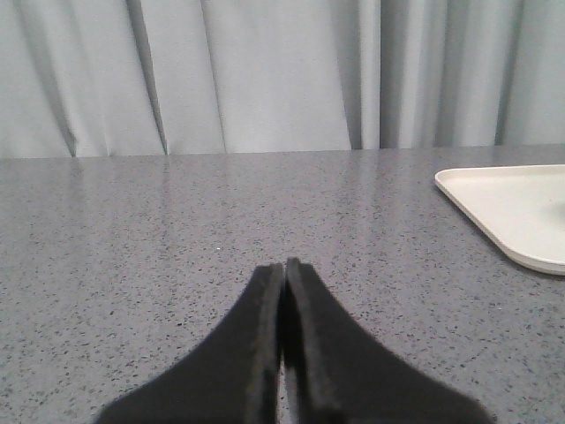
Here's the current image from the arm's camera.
[INFO] the plate at (x=512, y=208) camera depth: 41 cm
[INFO] point (x=352, y=84) camera depth: 64 cm
[INFO] point (x=411, y=54) camera depth: 62 cm
[INFO] point (x=173, y=71) camera depth: 60 cm
[INFO] point (x=168, y=361) camera depth: 23 cm
